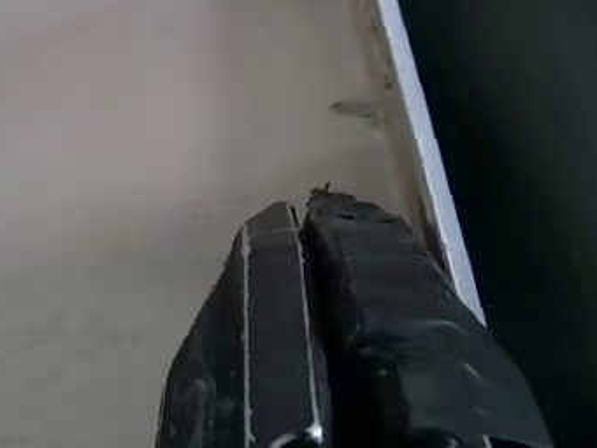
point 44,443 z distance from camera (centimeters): 10.2
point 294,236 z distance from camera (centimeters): 7.5
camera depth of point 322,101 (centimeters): 12.1
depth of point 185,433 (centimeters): 5.9
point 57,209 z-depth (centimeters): 11.7
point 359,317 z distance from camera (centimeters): 6.6
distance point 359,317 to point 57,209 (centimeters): 7.1
